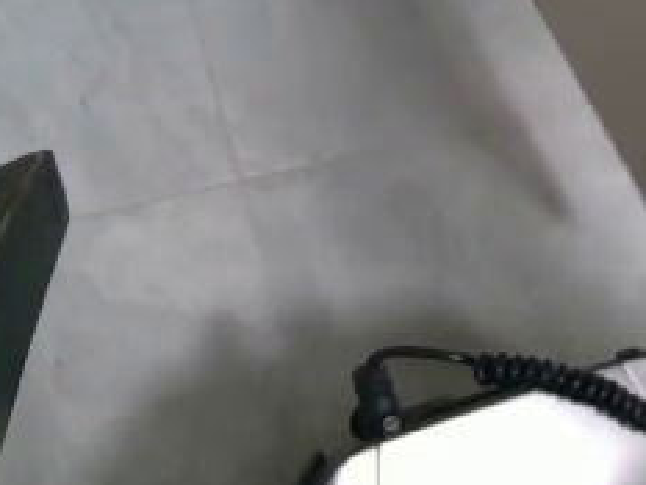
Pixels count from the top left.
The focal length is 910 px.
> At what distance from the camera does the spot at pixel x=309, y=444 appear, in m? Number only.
0.789
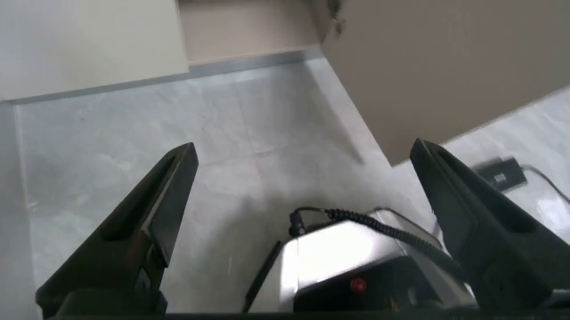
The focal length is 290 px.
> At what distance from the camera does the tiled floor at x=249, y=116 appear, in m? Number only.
0.849
